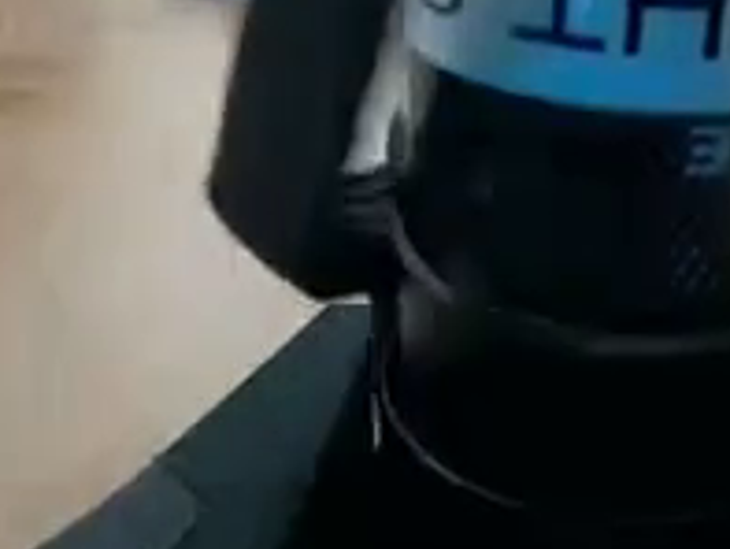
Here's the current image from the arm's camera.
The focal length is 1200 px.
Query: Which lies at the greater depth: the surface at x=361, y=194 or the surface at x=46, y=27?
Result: The surface at x=46, y=27 sits farther back.
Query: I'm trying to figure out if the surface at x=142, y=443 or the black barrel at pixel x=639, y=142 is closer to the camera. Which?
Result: The black barrel at pixel x=639, y=142, I think.
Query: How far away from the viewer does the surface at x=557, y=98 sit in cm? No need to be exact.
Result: 6 cm from the camera.
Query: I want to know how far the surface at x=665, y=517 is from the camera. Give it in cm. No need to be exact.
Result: About 8 cm from the camera.
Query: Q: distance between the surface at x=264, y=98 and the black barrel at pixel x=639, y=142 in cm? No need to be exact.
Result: They're about 2 cm apart.
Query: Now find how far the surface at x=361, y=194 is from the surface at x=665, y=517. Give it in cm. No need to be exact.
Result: ~3 cm
